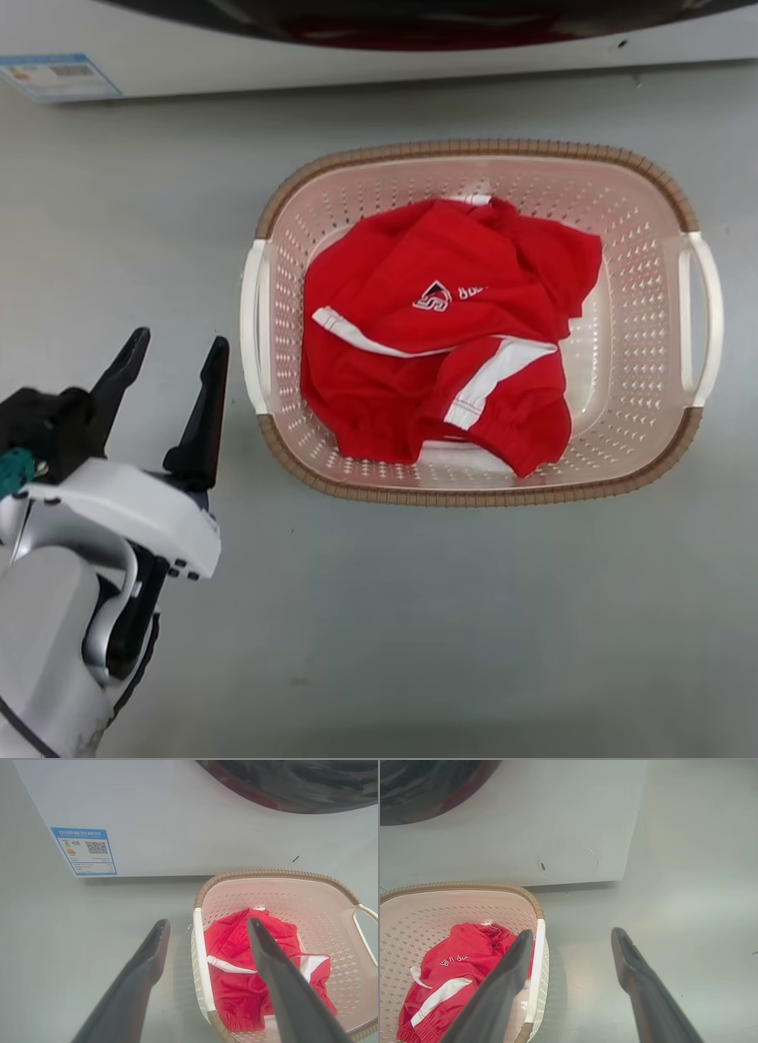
Camera-to-energy label at (84,851) range?
(1) 150 millimetres
(2) 73 millimetres
(3) 36 millimetres
(4) 306 millimetres
4
Which is the closer of the two, the spot at pixel (258,1016) or the spot at pixel (20,889)?
(1) the spot at pixel (258,1016)
(2) the spot at pixel (20,889)
1
What distance is the spot at pixel (75,772) from the camera at?
(1) 140 millimetres
(2) 293 millimetres
(3) 203 millimetres
(4) 97 millimetres
3
how much further is the spot at pixel (341,806) than the spot at pixel (249,772) from the cam
(1) 19 millimetres
(2) 30 millimetres
(3) 12 millimetres
2
Say how far the energy label at (84,851) is from the spot at pixel (258,1016).
(1) 352 millimetres
(2) 183 millimetres
1
